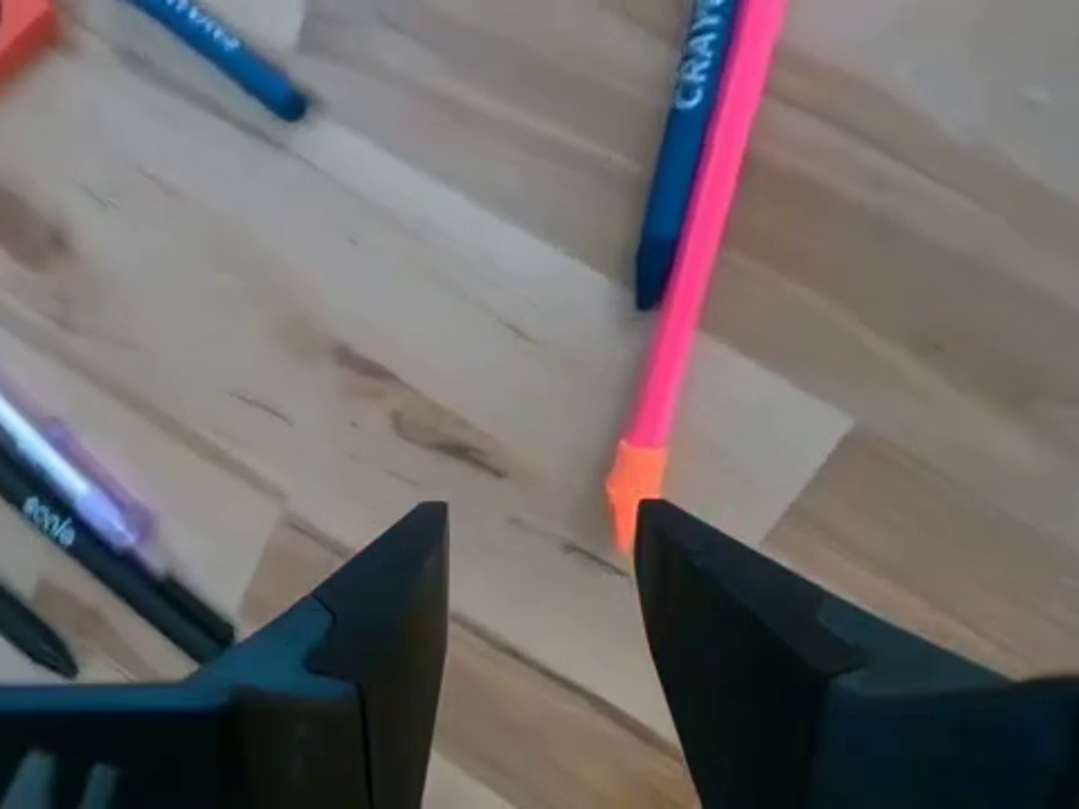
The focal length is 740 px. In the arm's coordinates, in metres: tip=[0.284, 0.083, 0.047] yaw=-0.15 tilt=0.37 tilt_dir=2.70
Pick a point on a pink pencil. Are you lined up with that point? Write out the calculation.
Pink pencil: pixel (704, 248)
Where the gripper would land: (616, 432)
Gap right in the picture ~ 0.015 m
Gap up in the picture ~ 0.039 m
Picture right, in the arm's axes = (cos(yaw), sin(yaw)) = (cos(-0.15), sin(-0.15)) = (0.989, -0.149)
Picture up, in the arm's axes = (-sin(yaw), cos(yaw)) = (0.149, 0.989)
Move = gap right * picture right + gap up * picture up = 0.015 * (0.989, -0.149) + 0.039 * (0.149, 0.989) = (0.021, 0.036) m
Goal = tip + move = (0.284, 0.083) + (0.021, 0.036) = (0.305, 0.119) m
Length of the move = sqrt(0.021**2 + 0.036**2) = 0.042 m
Lined up (within 0.02 m)? 0.042 >= 0.02, so no
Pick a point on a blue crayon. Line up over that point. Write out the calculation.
Blue crayon: pixel (675, 156)
Where the gripper would land: (616, 432)
Gap right in the picture ~ 0.009 m
Gap up in the picture ~ 0.057 m
Picture right, in the arm's axes = (cos(yaw), sin(yaw)) = (cos(-0.15), sin(-0.15)) = (0.989, -0.149)
Picture up, in the arm's axes = (-sin(yaw), cos(yaw)) = (0.149, 0.989)
Move = gap right * picture right + gap up * picture up = 0.009 * (0.989, -0.149) + 0.057 * (0.149, 0.989) = (0.017, 0.055) m
Goal = tip + move = (0.284, 0.083) + (0.017, 0.055) = (0.301, 0.138) m
Length of the move = sqrt(0.017**2 + 0.055**2) = 0.058 m
Lined up before moving (within 0.02 m)? 0.058 >= 0.02, so no
